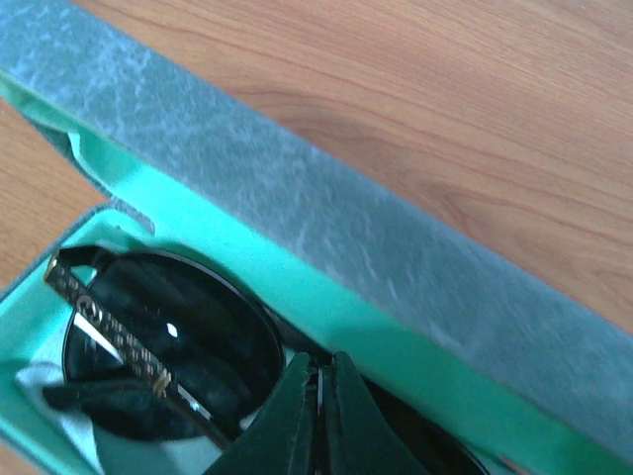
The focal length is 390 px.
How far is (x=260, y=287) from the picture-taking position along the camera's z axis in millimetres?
103

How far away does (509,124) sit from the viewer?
178 millimetres

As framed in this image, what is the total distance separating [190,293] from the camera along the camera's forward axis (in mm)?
102

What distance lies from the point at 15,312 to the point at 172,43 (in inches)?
4.93

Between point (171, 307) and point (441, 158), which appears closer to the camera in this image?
point (171, 307)

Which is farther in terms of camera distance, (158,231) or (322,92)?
(322,92)

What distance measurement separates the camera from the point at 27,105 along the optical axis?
7.7 centimetres

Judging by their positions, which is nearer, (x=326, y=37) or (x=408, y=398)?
(x=408, y=398)

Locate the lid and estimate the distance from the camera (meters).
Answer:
[346, 228], 0.054 meters

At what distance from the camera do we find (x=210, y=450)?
0.11m

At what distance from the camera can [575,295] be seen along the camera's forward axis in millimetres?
149

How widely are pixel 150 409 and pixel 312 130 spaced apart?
116 mm

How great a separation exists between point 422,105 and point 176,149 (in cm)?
14.6

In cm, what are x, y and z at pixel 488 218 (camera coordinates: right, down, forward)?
(7.0, -0.7, 15.7)

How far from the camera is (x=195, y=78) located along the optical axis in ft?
0.20

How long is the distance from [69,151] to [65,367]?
60 millimetres

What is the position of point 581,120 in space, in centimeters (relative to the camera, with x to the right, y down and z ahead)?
(12.8, -5.6, 18.5)

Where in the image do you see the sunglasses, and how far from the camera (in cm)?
(168, 337), 9.6 cm

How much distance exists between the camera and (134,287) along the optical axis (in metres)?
0.10
